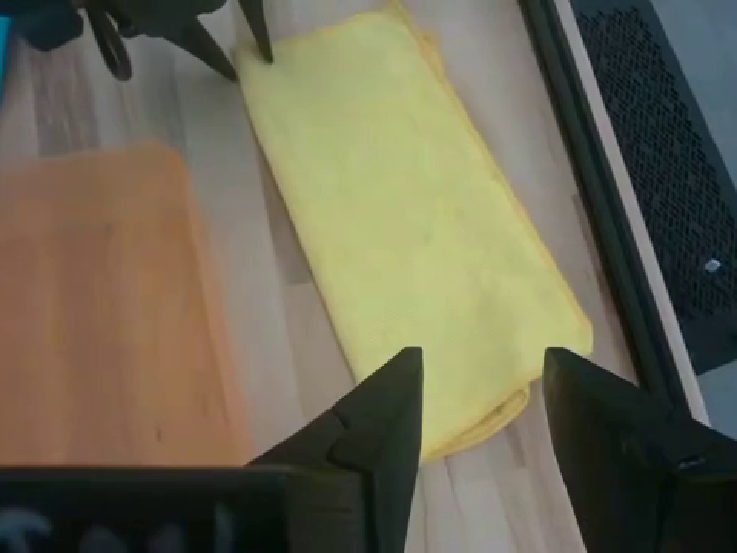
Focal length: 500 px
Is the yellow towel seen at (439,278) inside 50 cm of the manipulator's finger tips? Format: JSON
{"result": true}

